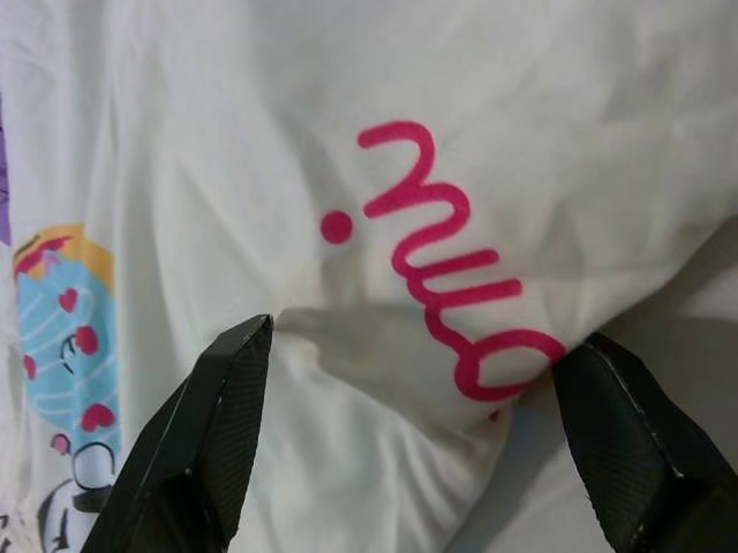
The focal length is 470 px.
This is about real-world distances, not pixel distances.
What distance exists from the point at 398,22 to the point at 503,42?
0.079 ft

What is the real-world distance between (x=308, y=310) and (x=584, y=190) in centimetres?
6.5

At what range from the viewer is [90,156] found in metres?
0.198

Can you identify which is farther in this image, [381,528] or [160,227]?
[160,227]

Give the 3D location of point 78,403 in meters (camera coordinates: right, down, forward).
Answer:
(-0.119, 0.052, 0.197)

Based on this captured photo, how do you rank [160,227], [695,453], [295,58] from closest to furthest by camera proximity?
[695,453] → [295,58] → [160,227]

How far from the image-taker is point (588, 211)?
0.081m

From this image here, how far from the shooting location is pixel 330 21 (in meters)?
0.105

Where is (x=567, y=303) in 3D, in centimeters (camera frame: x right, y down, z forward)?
(3.5, 0.5, 8.5)

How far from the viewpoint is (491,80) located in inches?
3.44

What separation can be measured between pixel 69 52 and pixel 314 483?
0.665 ft

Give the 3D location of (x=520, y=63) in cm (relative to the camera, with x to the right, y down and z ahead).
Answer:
(2.7, -3.7, 8.4)

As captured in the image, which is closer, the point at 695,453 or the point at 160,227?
the point at 695,453

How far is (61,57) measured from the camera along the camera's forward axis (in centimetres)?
20.7

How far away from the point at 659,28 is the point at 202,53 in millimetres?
108

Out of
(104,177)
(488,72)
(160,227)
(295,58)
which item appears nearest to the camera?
(488,72)

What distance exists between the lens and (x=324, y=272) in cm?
10.9

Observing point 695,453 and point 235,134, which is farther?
point 235,134

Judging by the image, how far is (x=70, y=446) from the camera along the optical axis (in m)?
0.205

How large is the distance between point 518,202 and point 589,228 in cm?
1.3

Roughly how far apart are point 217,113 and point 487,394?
9.8cm

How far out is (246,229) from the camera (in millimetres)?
124

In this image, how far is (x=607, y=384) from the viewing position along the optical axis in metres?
0.080
